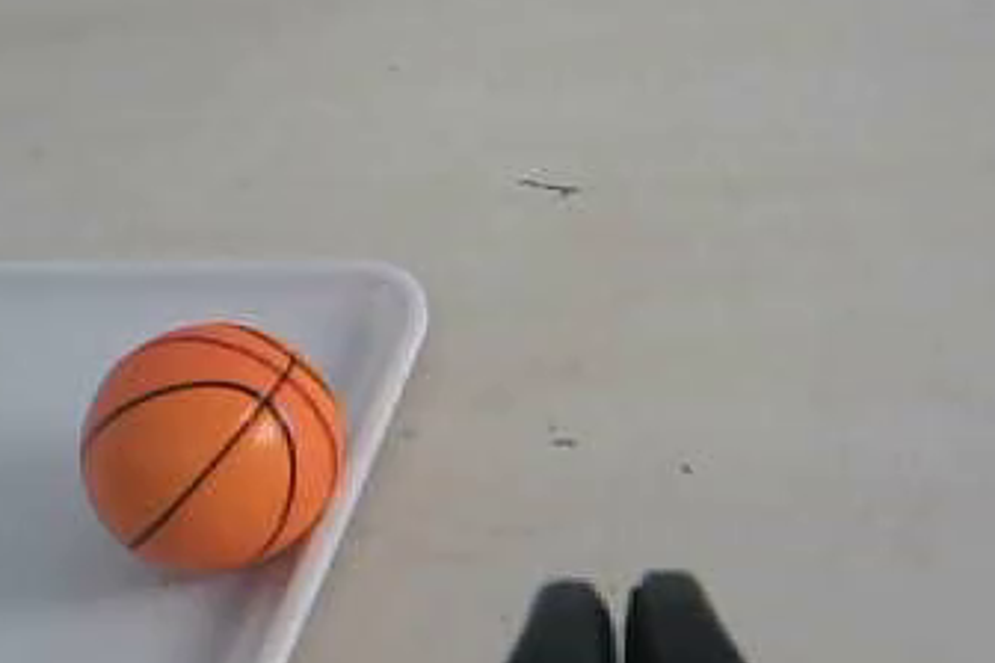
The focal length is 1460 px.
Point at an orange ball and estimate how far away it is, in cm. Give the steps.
Position in the image: (214, 427)
Endpoints: (81, 446), (342, 446)
Span in pixels = 342 − 81 = 261 px
True span ≈ 5.8 cm
Distance = focal length × true span ÷ span in pixels = 1460 × 5.8 ÷ 261 = 32.4 cm
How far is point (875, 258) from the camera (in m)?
0.43
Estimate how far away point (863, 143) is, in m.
0.48
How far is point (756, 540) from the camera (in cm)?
34.8
